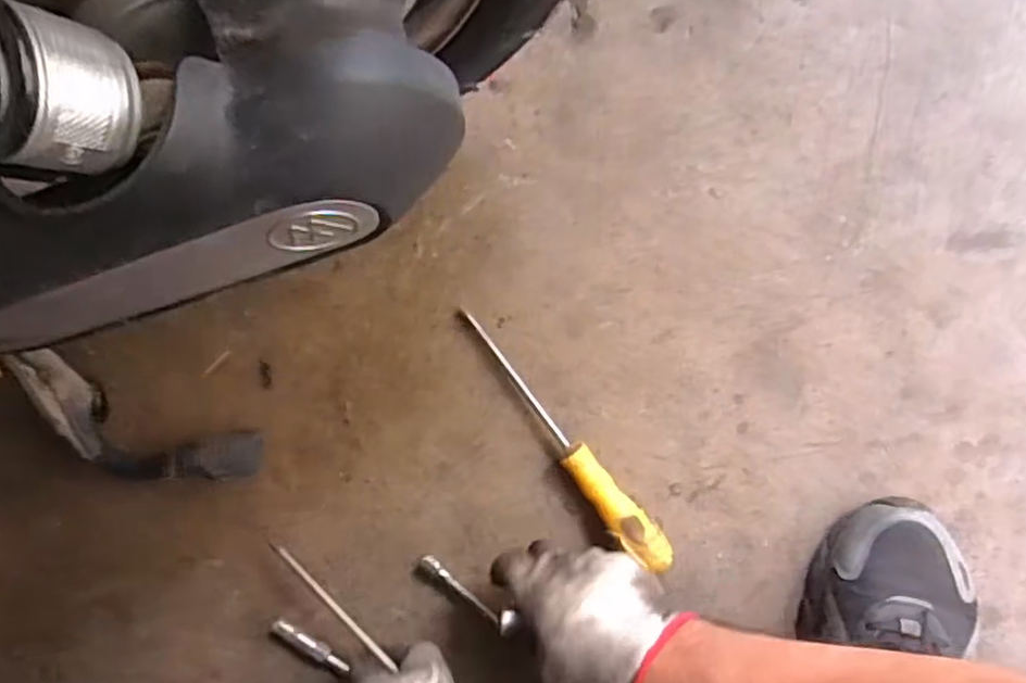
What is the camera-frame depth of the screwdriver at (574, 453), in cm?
53.6
